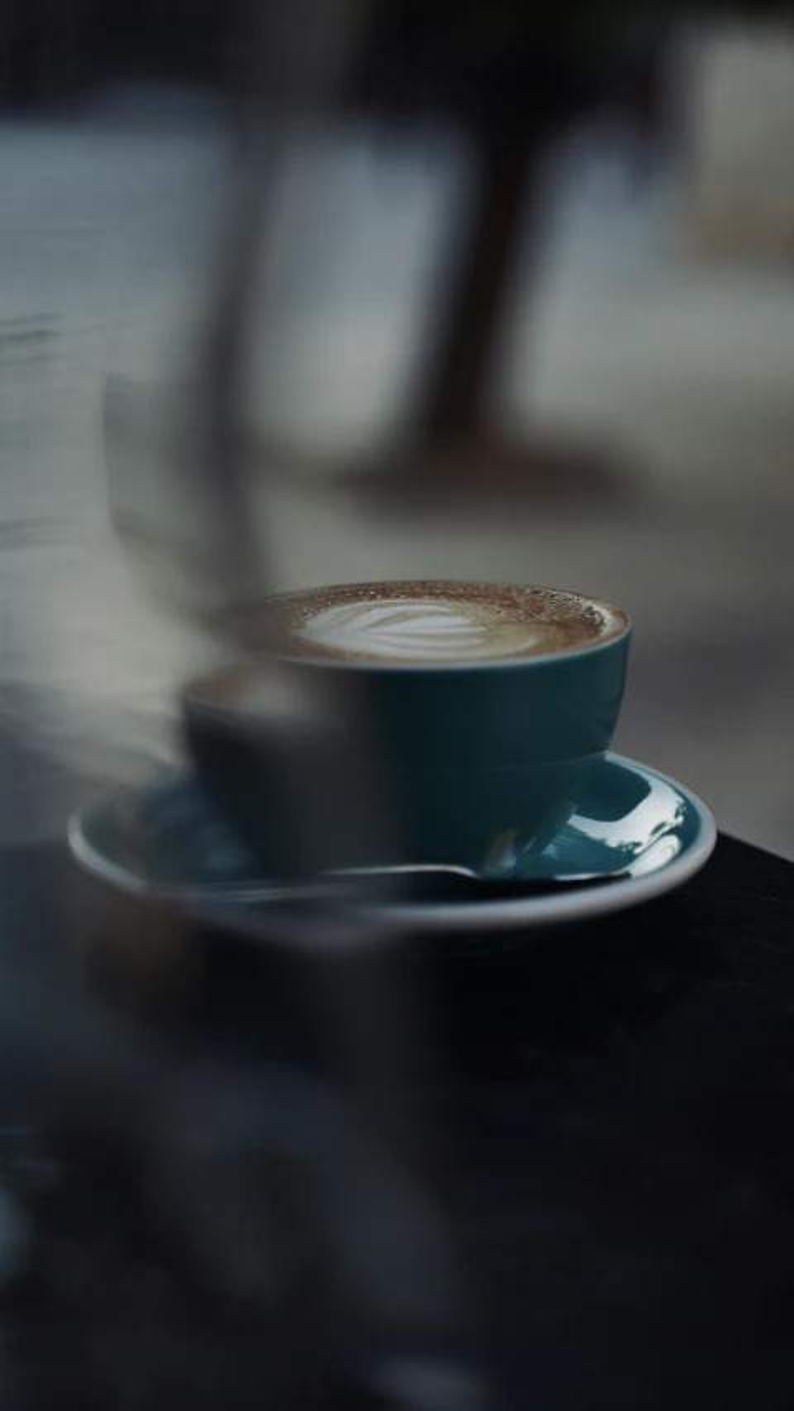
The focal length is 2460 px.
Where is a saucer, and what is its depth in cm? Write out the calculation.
Location: (239, 894)
Edge pixels: (75, 854), (710, 849)
Span in the image = sqrt((710 - 75)^2 + (854 - 849)^2) = 635 px
Actual span ≈ 15.6 cm
Depth = focal length * actual span / span in the image = 2460 * 15.6 / 635 = 60.4 cm
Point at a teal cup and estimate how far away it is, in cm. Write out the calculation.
Location: (412, 755)
Edge pixels: (204, 778), (614, 728)
Span in the image = sqrt((614 - 204)^2 + (778 - 728)^2) = 413 px
Actual span ≈ 9.8 cm
Depth = focal length * actual span / span in the image = 2460 * 9.8 / 413 = 58.4 cm
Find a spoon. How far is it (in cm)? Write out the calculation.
Location: (437, 885)
Edge pixels: (268, 892), (629, 875)
Span in the image = sqrt((629 - 268)^2 + (892 - 875)^2) = 361 px
Actual span ≈ 8.3 cm
Depth = focal length * actual span / span in the image = 2460 * 8.3 / 361 = 56.6 cm
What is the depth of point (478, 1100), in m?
0.51
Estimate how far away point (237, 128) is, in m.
0.48
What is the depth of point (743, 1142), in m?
0.49
